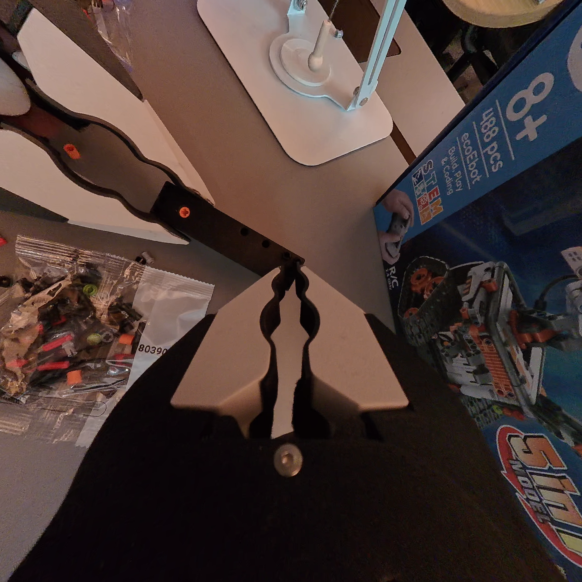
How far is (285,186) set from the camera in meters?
0.254

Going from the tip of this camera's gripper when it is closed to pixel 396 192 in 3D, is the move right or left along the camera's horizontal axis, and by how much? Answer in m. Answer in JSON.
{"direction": "right", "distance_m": 0.104}

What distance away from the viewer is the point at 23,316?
0.158 metres

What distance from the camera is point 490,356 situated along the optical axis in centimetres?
15.8

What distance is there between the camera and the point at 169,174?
0.147 metres

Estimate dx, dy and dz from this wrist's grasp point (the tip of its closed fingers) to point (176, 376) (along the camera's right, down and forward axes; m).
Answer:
(-0.033, 0.040, -0.082)

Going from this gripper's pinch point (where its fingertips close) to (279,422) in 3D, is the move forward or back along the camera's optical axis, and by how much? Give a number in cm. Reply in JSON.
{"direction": "forward", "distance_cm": 5.3}

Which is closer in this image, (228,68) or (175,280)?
(175,280)

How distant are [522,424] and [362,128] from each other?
1.052ft

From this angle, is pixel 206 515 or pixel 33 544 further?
pixel 33 544

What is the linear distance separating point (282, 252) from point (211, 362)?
0.330 feet

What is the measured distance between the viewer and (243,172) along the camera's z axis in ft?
0.797

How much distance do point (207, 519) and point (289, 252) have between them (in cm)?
13.5

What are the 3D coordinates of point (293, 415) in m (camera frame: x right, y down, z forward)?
(0.002, 0.106, 0.209)

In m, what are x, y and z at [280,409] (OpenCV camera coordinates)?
(-0.009, 0.101, 0.207)

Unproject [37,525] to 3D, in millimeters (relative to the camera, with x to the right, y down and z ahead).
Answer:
(-157, 145, 151)

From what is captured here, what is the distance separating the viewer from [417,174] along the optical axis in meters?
0.212

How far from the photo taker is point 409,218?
8.80 inches

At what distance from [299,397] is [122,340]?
0.478 feet

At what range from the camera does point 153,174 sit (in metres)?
0.216

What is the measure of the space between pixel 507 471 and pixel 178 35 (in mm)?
462

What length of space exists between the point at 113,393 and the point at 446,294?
253 millimetres

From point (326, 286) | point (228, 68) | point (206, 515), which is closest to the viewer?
point (206, 515)

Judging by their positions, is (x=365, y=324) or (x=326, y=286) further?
(x=326, y=286)

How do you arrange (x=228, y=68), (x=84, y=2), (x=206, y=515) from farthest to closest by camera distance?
(x=228, y=68) → (x=84, y=2) → (x=206, y=515)

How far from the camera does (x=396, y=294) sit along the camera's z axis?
0.250 meters

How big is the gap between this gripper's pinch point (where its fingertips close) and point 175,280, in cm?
10.4
